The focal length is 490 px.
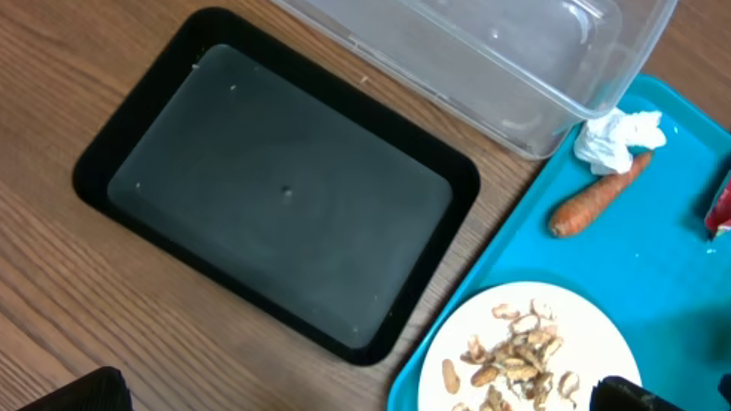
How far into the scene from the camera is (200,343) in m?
0.367

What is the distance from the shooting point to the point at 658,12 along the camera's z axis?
0.366m

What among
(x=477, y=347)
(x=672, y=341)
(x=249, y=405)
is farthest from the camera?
(x=672, y=341)

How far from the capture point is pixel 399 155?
1.373ft

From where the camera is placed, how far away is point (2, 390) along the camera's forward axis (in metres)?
0.341

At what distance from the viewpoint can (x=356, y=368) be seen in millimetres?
378

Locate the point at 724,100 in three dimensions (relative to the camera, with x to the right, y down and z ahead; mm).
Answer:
(355, -104, 481)

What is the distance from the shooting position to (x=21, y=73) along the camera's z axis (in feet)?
1.283

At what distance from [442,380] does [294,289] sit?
139 millimetres

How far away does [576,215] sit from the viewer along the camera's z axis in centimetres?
40.5

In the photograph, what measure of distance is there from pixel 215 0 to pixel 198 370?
1.021 feet

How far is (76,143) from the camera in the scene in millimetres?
384

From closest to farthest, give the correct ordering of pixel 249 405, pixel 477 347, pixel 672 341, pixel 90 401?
pixel 90 401 → pixel 249 405 → pixel 477 347 → pixel 672 341

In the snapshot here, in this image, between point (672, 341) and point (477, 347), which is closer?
point (477, 347)

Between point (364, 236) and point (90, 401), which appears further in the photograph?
point (364, 236)

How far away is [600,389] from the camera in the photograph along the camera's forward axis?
92mm

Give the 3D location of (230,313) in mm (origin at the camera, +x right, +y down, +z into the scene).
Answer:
(-106, 85, 374)

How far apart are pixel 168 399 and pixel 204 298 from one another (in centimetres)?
7.9

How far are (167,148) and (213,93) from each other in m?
0.060

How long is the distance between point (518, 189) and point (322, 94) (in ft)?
0.626

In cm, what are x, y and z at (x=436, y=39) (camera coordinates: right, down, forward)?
(5.5, -12.7, 37.6)

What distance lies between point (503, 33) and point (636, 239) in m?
0.224

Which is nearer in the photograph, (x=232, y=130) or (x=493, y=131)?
(x=232, y=130)
